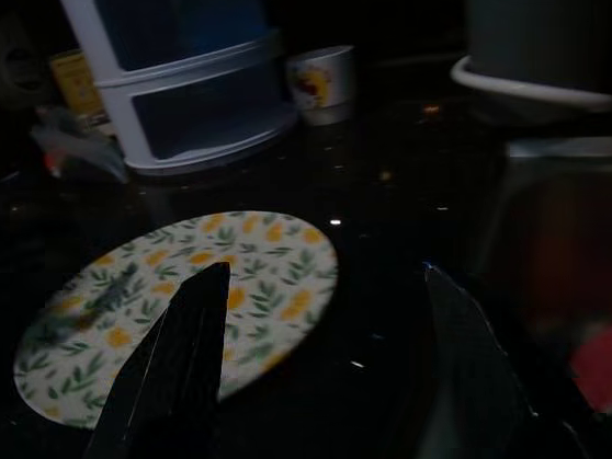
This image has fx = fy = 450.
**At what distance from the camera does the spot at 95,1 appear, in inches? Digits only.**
16.3

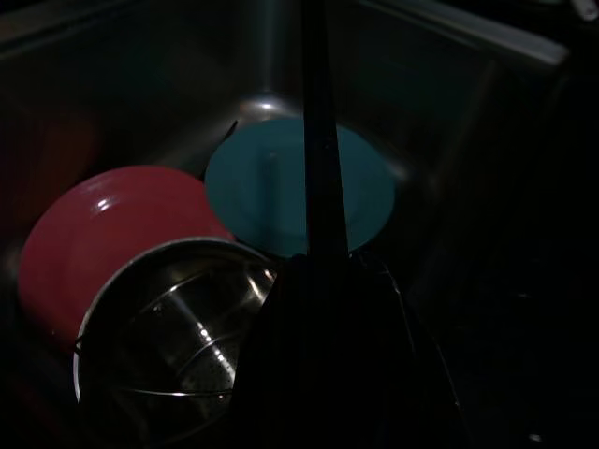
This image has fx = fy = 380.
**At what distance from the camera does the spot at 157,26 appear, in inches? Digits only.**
14.4

